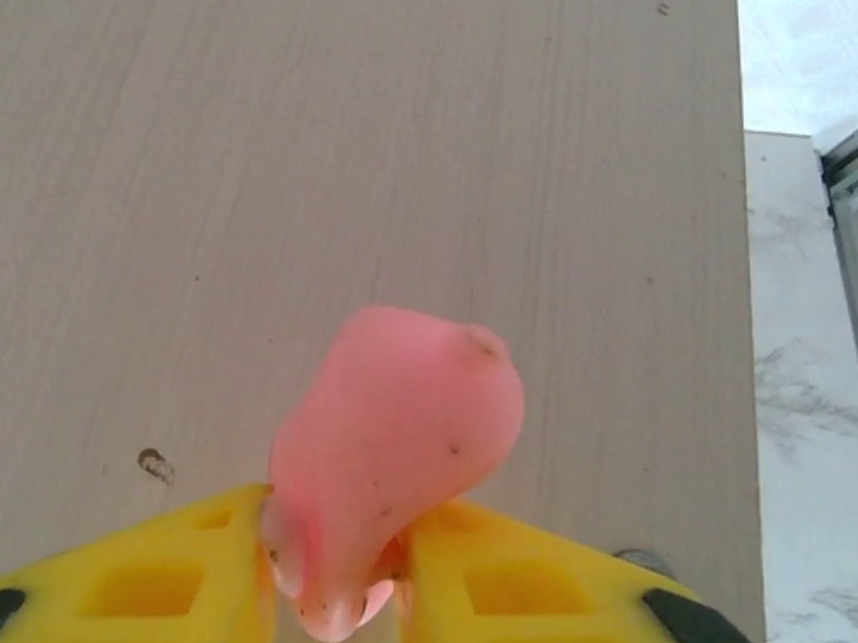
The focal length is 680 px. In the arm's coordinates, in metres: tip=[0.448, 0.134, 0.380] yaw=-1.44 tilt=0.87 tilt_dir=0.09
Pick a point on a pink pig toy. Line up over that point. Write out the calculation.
Pink pig toy: at (401, 427)
Spot straight below the gripper: (335, 521)
Offset right in the image ≈ 0.007 m
Offset up in the image ≈ 0.009 m
Image right, in the arm's axes = (cos(yaw), sin(yaw)) = (cos(-1.44), sin(-1.44)) = (0.130, -0.991)
Image up, in the arm's axes = (-sin(yaw), cos(yaw)) = (0.991, 0.130)
Move = offset right · image right + offset up · image up = 0.007 · (0.130, -0.991) + 0.009 · (0.991, 0.130) = (0.010, -0.006) m
New position = tip + move = (0.448, 0.134) + (0.010, -0.006) = (0.458, 0.128) m
Distance to move = √(0.010² + (-0.006)²) = 0.012 m
Lined up already (within 0.02 m)? 0.012 < 0.02, so yes
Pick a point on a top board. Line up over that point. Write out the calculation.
Top board: at (210, 97)
Spot straight below the gripper: (335, 521)
Offset right in the image ≈ -0.025 m
Offset up in the image ≈ 0.080 m
Image right, in the arm's axes = (cos(yaw), sin(yaw)) = (cos(-1.44), sin(-1.44)) = (0.130, -0.991)
Image up, in the arm's axes = (-sin(yaw), cos(yaw)) = (0.991, 0.130)
Move = offset right · image right + offset up · image up = -0.025 · (0.130, -0.991) + 0.080 · (0.991, 0.130) = (0.076, 0.035) m
New position = tip + move = (0.448, 0.134) + (0.076, 0.035) = (0.524, 0.169) m
Distance to move = √(0.076² + 0.035²) = 0.084 m
Lined up already (within 0.02 m)? 0.084 ≥ 0.02, so no
